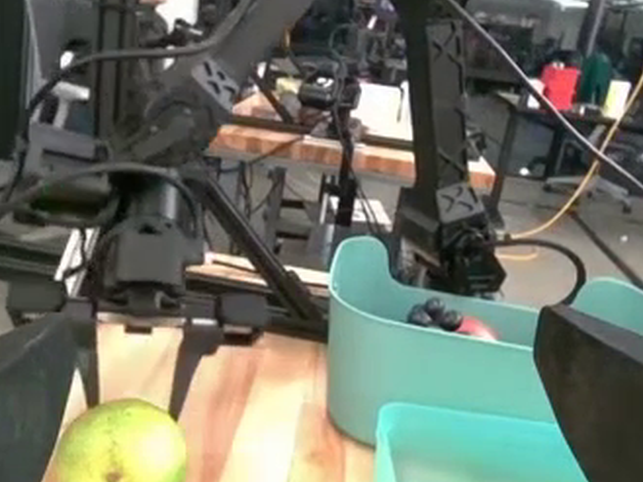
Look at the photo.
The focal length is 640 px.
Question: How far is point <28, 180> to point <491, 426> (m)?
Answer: 0.368 meters.

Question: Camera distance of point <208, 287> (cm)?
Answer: 70.1 centimeters.

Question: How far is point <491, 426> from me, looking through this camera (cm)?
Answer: 45.1 centimeters.

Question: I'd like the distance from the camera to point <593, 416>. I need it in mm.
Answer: 97 millimeters.

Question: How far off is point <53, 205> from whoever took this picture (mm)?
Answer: 445 millimeters.

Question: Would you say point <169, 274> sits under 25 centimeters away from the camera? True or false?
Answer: False.

